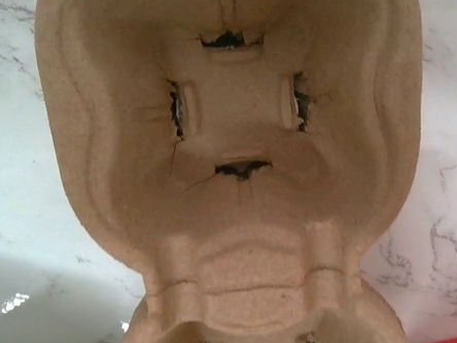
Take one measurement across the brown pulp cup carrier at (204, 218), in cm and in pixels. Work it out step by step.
Actual size ≈ 9.3 cm
Opposite edges: (79, 218), (392, 218)
Size in pixels = 392 - 79 = 313 px
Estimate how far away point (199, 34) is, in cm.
14.1
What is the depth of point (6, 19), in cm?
16.4
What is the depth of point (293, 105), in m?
0.15
